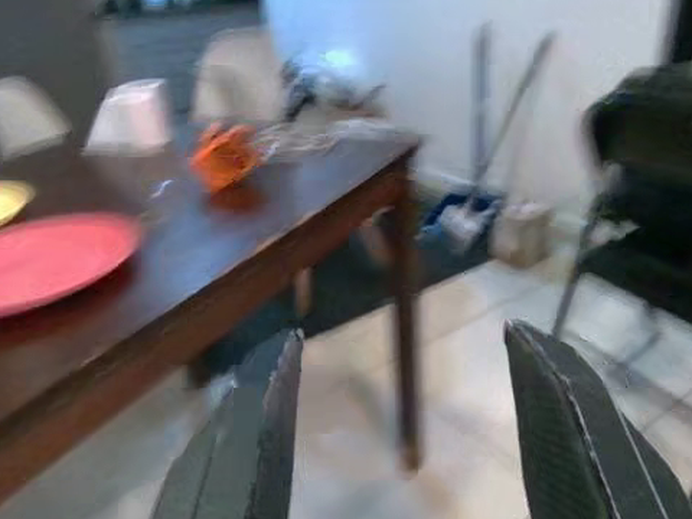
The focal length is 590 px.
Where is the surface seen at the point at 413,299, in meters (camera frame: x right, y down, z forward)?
(0.119, 0.071, 1.042)

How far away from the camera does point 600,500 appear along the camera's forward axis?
68mm

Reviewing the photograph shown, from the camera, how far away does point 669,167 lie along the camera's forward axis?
3.419 feet

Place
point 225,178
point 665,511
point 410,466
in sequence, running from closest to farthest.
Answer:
point 665,511
point 225,178
point 410,466

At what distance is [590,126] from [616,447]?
1241 millimetres

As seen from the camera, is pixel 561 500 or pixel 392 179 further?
pixel 392 179

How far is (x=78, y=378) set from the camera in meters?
0.460

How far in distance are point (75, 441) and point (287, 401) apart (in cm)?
45.7

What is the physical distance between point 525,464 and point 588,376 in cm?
1.9

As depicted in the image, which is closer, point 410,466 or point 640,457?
point 640,457

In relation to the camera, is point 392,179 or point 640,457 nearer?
point 640,457

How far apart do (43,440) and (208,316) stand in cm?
18.0

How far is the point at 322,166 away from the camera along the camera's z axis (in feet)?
2.823

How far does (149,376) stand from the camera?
0.527 m

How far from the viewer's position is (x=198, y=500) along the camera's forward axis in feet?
0.226

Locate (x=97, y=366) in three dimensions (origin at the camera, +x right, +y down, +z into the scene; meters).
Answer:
(-0.201, 0.087, 0.471)

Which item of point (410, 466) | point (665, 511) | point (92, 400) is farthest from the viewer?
point (410, 466)

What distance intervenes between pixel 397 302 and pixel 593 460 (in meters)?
0.979

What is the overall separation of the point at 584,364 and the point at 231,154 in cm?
76.8

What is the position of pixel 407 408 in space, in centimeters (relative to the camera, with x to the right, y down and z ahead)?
(12.1, 29.6, 115.1)

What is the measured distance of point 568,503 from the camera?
2.97 inches

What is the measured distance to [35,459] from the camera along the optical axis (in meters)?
0.447

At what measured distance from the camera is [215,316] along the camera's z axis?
22.93 inches
